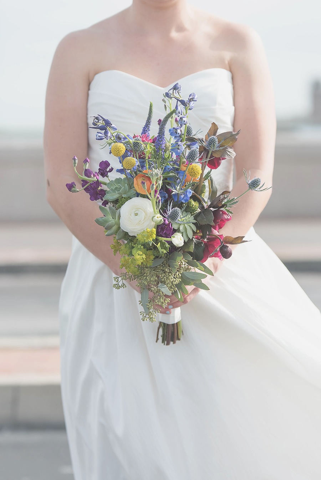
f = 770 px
> Camera distance of the bridal bouquet? (Unit: m) Roughly is fine.
1.3 metres
> Give your best guess for how wide the bridal bouquet is. (Unit: m) Roughly is fine.
0.3 metres
> depth of the dress bodice
(Unit: m) Roughly is fine.
1.6 metres
